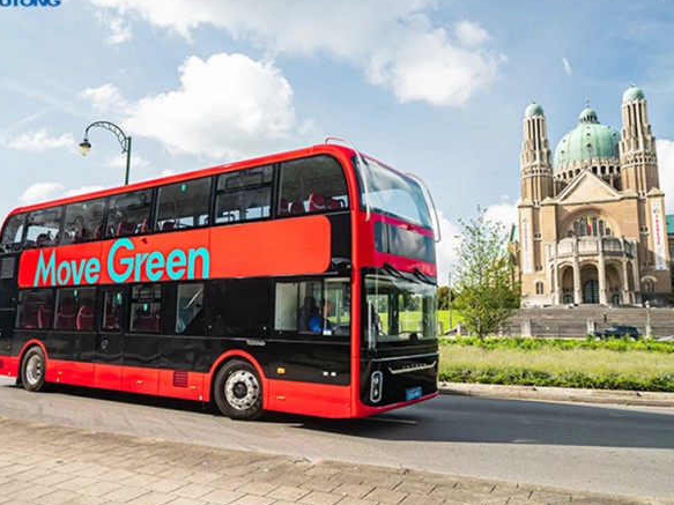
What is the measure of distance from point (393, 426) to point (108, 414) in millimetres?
5149

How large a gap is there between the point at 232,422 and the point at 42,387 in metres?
6.15

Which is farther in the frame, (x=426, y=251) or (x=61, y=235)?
(x=61, y=235)

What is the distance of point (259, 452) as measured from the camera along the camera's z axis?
263 inches

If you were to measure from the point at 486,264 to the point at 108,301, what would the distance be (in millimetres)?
15882

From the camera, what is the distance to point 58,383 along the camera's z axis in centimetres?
1288

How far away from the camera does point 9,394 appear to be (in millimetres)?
12080

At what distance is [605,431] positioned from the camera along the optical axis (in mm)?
8248

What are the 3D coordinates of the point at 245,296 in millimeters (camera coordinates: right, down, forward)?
(-1533, 736, 8910)

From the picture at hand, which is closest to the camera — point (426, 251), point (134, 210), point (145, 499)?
point (145, 499)

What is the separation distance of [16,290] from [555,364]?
14294 mm

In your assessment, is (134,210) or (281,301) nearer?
(281,301)

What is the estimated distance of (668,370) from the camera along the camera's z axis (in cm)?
1371

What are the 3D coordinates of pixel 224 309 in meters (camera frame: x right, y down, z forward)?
(-1.93, 0.97, 9.14)

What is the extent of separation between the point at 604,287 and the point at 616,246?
6.28m

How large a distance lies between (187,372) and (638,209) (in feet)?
272

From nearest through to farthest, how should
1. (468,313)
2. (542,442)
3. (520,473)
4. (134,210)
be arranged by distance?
(520,473), (542,442), (134,210), (468,313)

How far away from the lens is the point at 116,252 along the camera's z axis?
10935 mm

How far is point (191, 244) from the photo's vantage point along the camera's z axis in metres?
9.74

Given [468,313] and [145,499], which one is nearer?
[145,499]

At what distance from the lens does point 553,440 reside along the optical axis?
7602mm

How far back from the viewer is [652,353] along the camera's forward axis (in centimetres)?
1969

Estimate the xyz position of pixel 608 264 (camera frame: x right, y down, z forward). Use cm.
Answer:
(3716, 157, 7213)
